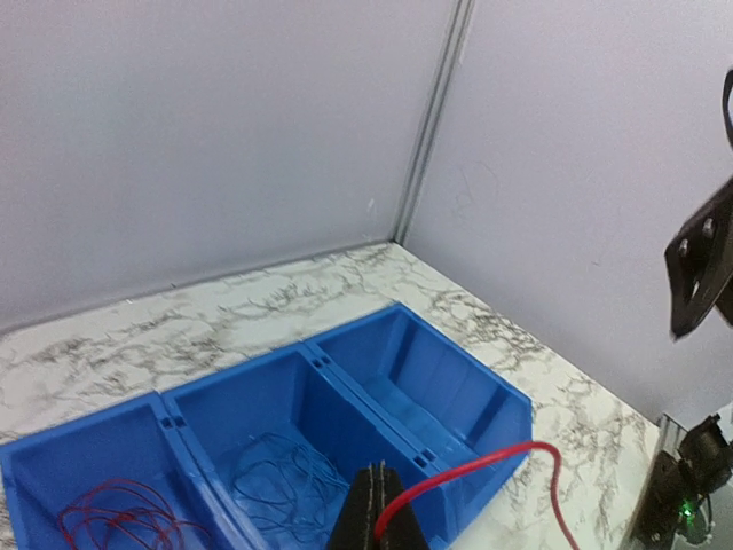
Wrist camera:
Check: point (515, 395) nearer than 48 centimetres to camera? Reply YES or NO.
YES
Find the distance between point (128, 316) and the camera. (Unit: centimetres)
About 49.4 centimetres.
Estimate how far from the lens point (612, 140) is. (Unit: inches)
Looks like 22.0 inches.
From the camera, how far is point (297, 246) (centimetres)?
75.6 centimetres, roughly.
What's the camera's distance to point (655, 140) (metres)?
Looks like 0.500 metres.
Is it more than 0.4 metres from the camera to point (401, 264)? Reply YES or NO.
YES
